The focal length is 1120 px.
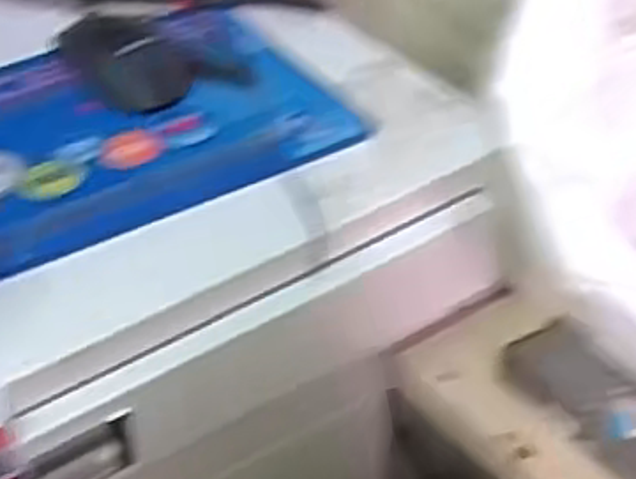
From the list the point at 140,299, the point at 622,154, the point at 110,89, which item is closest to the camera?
the point at 622,154

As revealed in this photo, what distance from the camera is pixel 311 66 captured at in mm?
728

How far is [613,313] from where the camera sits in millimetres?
483

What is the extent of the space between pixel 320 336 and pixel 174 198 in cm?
12.1

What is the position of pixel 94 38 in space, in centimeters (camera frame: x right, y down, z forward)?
(-14.5, -13.1, 72.2)

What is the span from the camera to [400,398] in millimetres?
704

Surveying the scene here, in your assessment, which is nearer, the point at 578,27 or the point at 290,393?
the point at 578,27

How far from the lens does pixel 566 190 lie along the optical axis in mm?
488

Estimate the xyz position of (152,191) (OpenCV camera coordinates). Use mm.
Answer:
(-94, -27, 633)

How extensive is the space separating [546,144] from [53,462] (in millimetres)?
275

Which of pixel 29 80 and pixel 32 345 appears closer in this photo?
pixel 32 345

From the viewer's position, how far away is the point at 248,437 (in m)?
0.65

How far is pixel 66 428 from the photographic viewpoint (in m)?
0.54

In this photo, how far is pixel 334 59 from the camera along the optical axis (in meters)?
0.73

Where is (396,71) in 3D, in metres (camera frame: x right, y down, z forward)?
(0.049, -0.106, 0.721)

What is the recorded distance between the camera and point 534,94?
51.9 centimetres

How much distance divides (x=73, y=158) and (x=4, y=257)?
95mm

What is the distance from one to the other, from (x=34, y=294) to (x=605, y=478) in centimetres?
32.1

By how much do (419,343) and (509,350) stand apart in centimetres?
5.4

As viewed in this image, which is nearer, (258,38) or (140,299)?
(140,299)

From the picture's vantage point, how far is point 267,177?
61.8 cm

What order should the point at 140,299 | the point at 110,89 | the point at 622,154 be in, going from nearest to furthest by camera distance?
the point at 622,154 < the point at 140,299 < the point at 110,89

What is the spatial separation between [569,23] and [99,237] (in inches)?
10.32
